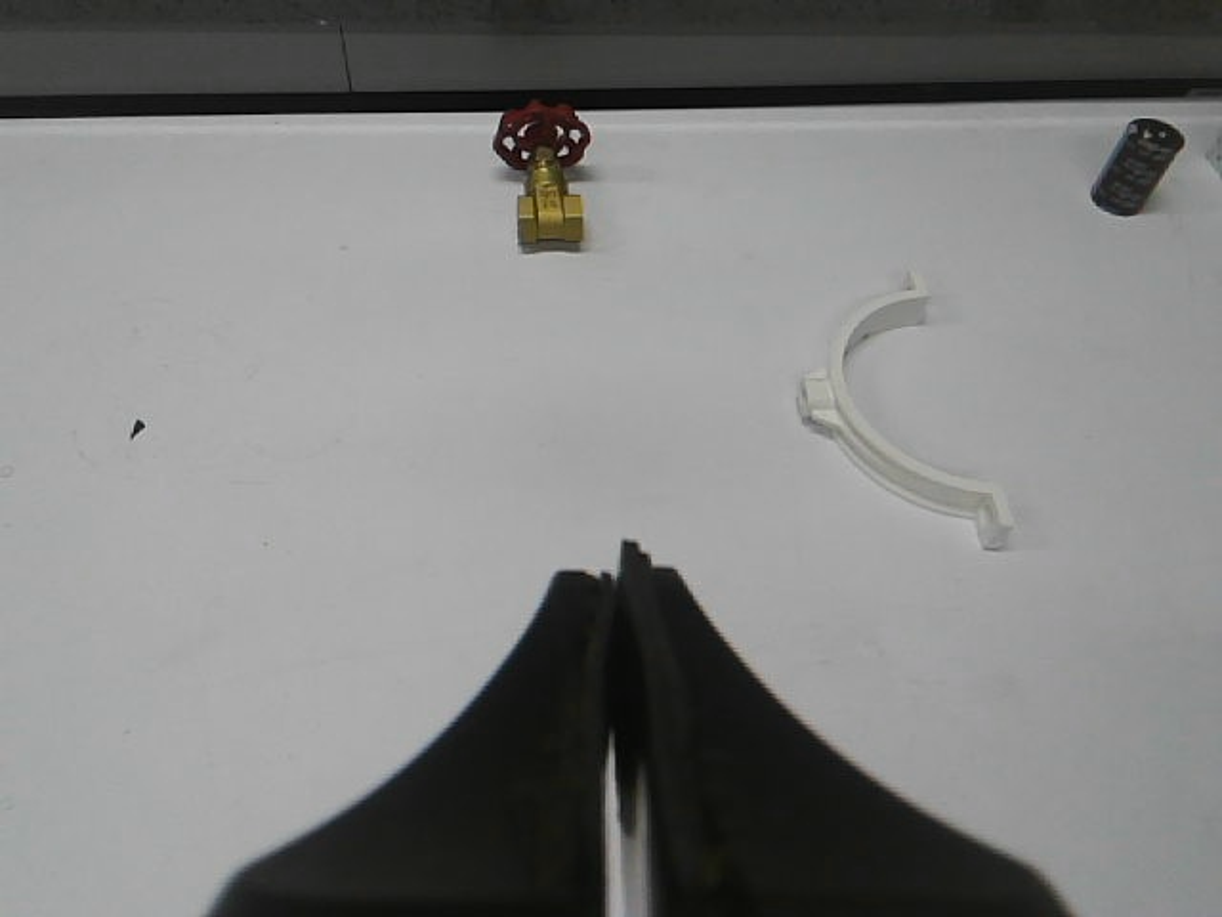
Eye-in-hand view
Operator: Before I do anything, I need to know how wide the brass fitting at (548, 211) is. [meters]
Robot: I'd estimate 0.030 m.
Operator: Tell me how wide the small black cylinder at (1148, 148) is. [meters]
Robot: Best guess: 0.028 m.
